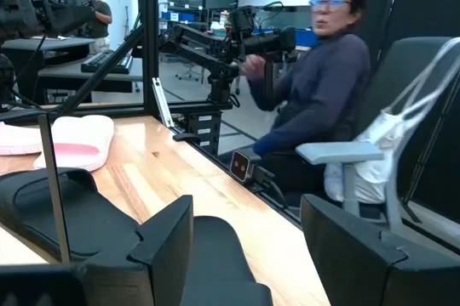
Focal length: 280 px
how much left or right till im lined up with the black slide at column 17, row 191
0.247 m left or so.
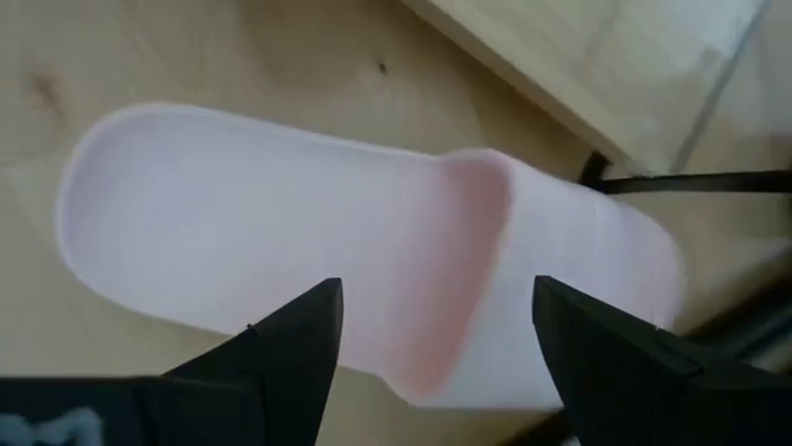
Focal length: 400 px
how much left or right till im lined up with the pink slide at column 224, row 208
0.082 m left or so.
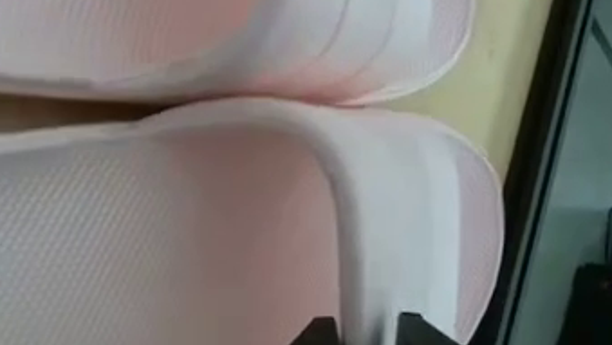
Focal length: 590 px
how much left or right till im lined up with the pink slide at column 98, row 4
0.050 m left or so.
